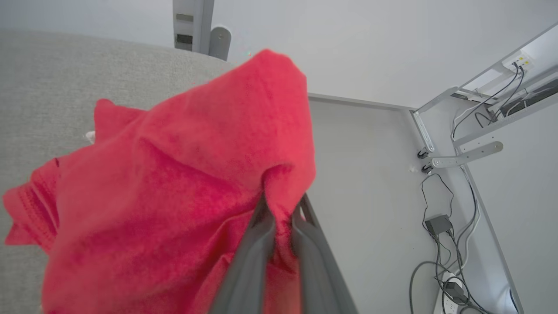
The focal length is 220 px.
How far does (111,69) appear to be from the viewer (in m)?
0.262

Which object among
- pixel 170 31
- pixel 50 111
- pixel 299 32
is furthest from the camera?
pixel 299 32

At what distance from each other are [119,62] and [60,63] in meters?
0.060

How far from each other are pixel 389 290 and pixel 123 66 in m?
0.859

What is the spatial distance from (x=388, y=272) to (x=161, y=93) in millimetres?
783

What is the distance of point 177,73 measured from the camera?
0.966ft

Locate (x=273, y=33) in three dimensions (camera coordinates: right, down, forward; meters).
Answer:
(-0.011, -0.317, 0.547)

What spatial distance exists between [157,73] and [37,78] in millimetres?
122

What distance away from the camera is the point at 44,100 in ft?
0.697

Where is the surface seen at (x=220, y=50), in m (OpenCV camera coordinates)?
(-0.145, -0.268, 0.539)

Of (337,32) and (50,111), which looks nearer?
(50,111)

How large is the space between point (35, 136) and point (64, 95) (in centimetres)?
5.5

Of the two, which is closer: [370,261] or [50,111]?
[50,111]

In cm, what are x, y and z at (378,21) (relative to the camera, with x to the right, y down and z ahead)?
(26.5, -35.8, 55.7)

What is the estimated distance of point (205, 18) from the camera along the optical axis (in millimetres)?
451

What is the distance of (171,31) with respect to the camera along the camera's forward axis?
0.389 meters

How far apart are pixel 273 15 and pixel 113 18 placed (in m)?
0.324

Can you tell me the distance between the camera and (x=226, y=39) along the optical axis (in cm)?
52.1

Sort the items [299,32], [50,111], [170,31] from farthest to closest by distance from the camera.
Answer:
[299,32], [170,31], [50,111]

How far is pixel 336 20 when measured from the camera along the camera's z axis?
1.826 feet

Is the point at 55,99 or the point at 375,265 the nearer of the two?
the point at 55,99

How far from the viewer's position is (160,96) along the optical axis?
0.880 feet

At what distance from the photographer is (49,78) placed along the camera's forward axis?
22.5 centimetres
